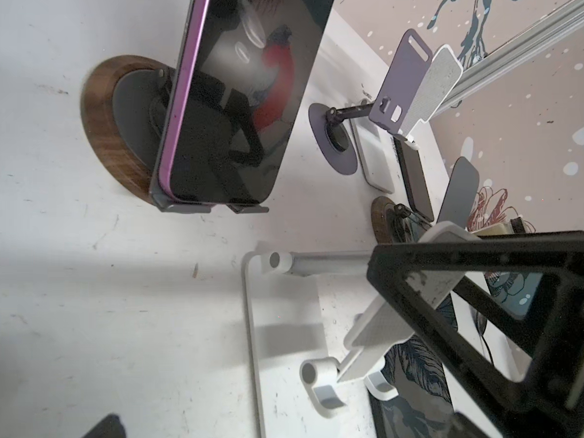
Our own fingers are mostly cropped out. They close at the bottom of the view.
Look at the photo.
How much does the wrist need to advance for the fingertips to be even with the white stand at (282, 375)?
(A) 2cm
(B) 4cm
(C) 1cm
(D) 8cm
(D) 8cm
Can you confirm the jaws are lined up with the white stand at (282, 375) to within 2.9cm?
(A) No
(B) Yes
(A) No
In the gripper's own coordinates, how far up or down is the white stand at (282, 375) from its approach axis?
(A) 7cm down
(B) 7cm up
(A) 7cm down
